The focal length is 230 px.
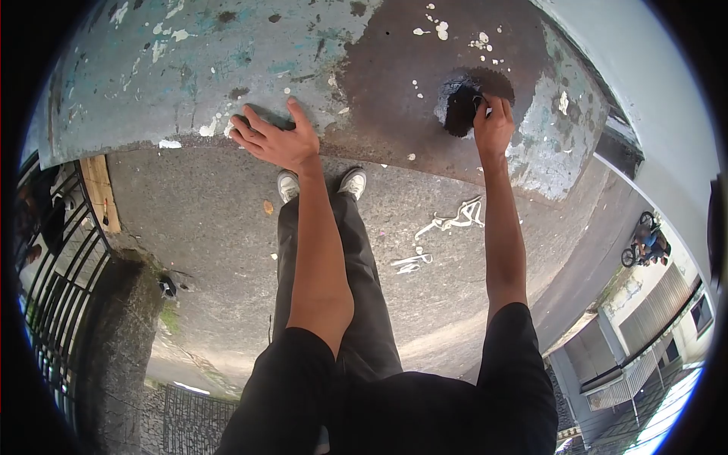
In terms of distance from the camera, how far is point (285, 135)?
334mm

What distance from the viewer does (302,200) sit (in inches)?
13.38

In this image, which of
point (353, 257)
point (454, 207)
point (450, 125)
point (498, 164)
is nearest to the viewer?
point (498, 164)

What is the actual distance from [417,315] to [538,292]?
2.632 meters

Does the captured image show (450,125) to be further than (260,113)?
Yes

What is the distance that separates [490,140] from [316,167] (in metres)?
0.305

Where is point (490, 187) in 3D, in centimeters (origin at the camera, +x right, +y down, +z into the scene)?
(21.6, -8.1, 37.4)

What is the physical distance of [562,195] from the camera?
61.8 centimetres

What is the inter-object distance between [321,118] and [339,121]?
32 millimetres

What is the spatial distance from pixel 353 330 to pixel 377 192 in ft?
2.330

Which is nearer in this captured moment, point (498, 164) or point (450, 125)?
point (498, 164)

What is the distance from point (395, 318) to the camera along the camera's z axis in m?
2.039

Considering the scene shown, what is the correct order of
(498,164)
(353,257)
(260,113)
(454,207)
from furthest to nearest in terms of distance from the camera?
(454,207) > (353,257) > (498,164) > (260,113)

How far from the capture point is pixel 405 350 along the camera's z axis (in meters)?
2.834

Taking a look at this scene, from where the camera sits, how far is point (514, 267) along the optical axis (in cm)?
31.6

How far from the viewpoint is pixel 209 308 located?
1474 mm

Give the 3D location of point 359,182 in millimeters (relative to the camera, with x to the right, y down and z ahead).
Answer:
(-47, -223, 1021)

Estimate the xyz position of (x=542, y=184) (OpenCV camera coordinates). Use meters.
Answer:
(0.532, -0.148, 0.562)

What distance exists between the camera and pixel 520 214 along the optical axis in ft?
4.882

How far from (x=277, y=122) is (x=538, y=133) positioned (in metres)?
0.596

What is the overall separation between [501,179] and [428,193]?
840 millimetres

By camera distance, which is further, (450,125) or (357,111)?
(450,125)

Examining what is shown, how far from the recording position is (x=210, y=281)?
1.290 m
